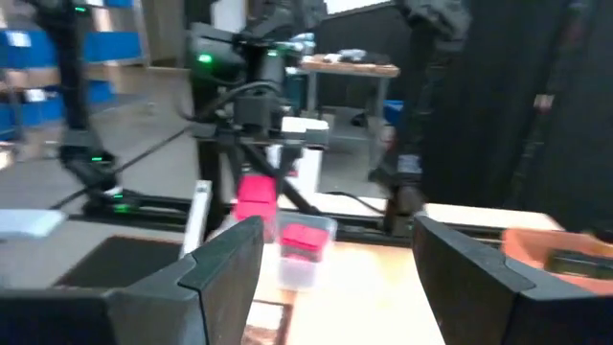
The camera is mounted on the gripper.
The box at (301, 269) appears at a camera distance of 46 cm.
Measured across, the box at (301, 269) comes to 8 cm.
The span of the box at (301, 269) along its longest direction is 13 cm.
